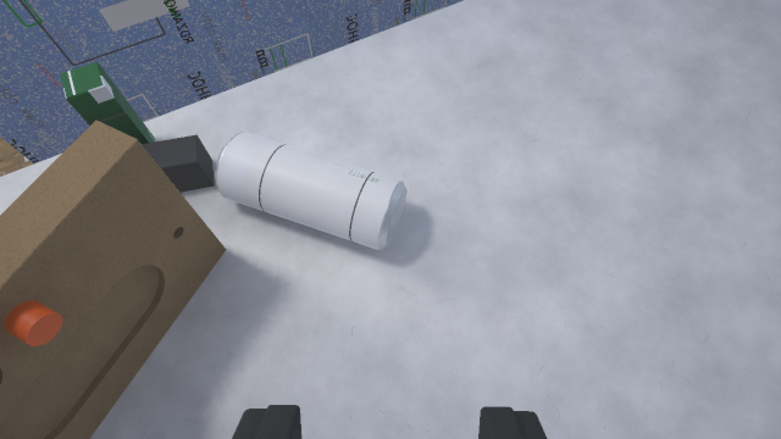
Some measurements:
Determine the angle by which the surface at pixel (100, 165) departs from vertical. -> 90 deg
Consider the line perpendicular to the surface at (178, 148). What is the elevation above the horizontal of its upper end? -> 90 deg
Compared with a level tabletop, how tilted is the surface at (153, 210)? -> 90 deg
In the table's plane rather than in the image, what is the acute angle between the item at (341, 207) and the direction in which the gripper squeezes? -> 19 deg
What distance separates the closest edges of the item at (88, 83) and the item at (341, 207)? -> 7 centimetres
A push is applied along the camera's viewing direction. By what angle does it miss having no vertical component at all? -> 63 deg
